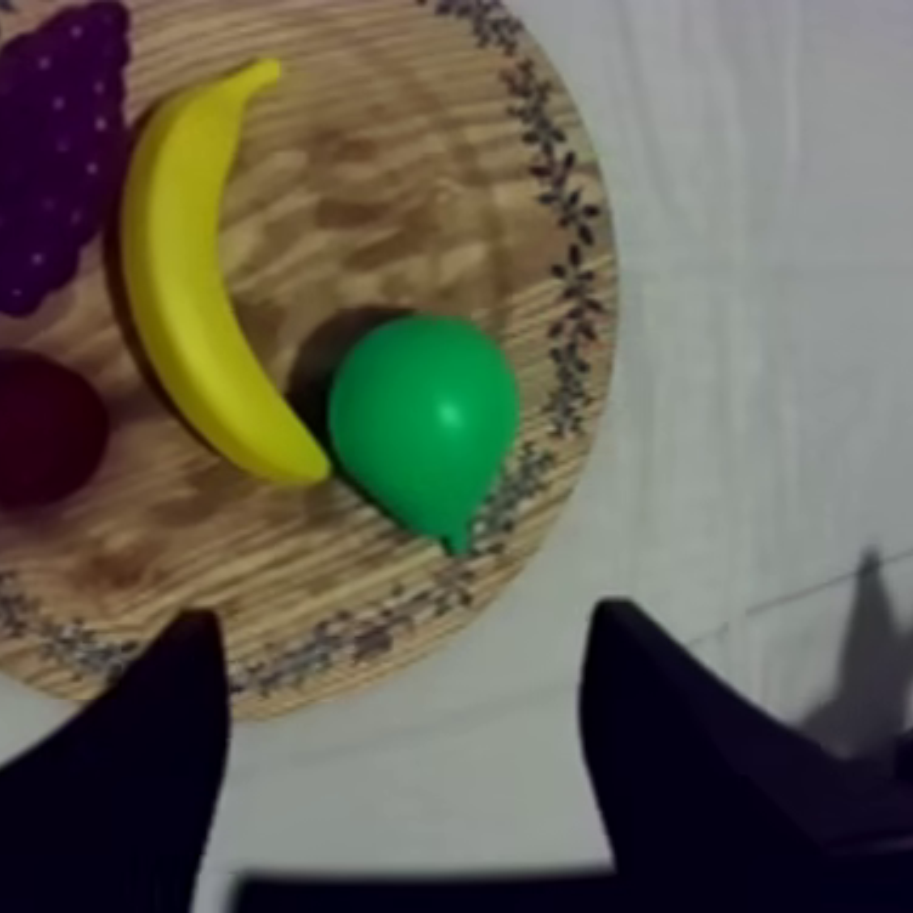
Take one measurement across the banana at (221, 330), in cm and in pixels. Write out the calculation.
Physical size ≈ 13.4 cm
Opposite edges: (192, 87), (238, 465)
Size in the image = √((238 - 192)² + (465 - 87)²) = 381 px
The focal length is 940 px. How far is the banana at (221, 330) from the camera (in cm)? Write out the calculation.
Distance = focal length × physical size / size in the image = 940 × 13.4 / 381 = 33.1 cm
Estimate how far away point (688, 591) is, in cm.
44.5
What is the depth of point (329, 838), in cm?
39.1
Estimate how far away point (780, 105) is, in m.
0.428
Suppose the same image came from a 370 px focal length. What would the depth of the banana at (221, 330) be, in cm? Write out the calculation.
Distance = focal length × physical size / size in the image = 370 × 13.4 / 381 = 13.0 cm
